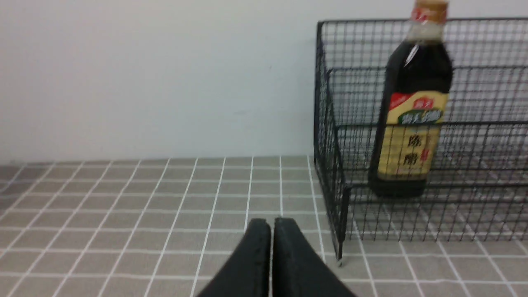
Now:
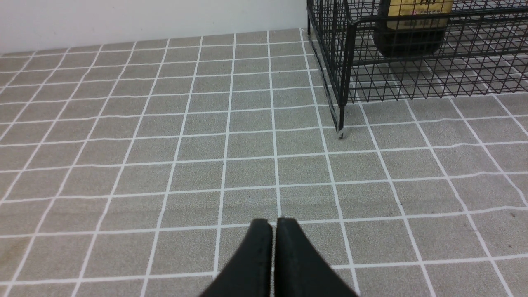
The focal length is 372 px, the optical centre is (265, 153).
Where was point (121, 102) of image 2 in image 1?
[153, 216]
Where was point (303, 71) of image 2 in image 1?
[309, 197]
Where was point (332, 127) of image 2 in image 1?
[333, 254]
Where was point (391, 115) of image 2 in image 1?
[383, 246]
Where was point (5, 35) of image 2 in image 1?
[59, 146]
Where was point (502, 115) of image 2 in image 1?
[479, 254]
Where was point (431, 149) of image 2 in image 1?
[417, 283]
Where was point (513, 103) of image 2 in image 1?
[491, 244]
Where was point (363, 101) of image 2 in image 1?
[360, 231]
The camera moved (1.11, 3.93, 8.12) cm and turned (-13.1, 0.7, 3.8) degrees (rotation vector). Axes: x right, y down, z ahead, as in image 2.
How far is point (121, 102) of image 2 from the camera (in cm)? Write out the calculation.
Match in image 1: (153, 216)
Lens distortion: small
Without the rotation = (153, 216) rotated by (13.1, -0.7, -3.8) degrees = (151, 138)
Shift in y = 138 - 102 = 36 px
Pixels from centre = 138 - 153 = -15 px
Depth = (focal length * move down - pixels from centre * move ahead) / shift = (372 * 3.93 - (-15) * 8.12) / 36 = (1461.96 - (-121.8)) / 36 = 1583.76 / 36 = 44.0 cm
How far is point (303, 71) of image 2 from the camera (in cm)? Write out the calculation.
Match in image 1: (309, 197)
Lens distortion: small
Without the rotation = (309, 197) rotated by (13.1, -0.7, -3.8) degrees = (304, 109)
Shift in y = 109 - 71 = 38 px
Pixels from centre = 109 - 153 = -44 px
Depth = (focal length * move down - pixels from centre * move ahead) / shift = (372 * 3.93 - (-44) * 8.12) / 38 = (1461.96 - (-357.28)) / 38 = 1819.24 / 38 = 47.9 cm
